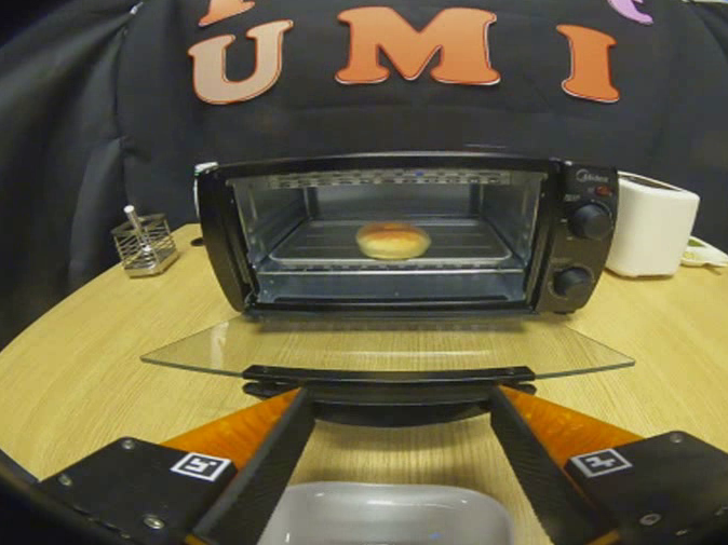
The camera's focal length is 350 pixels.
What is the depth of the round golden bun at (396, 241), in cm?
32.6
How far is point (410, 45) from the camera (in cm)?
69.8
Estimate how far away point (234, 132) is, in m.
0.799
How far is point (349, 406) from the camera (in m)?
0.146
